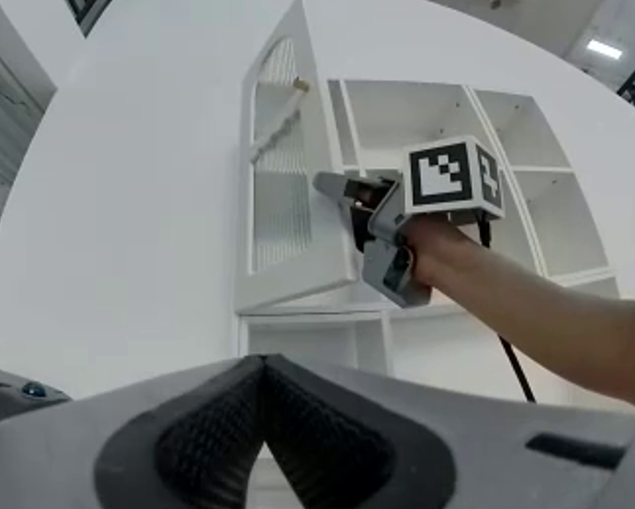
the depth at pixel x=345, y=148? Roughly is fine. 28 in.
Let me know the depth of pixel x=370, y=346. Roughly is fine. 26 in.
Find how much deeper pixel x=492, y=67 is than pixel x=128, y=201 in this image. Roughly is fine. 17 in.
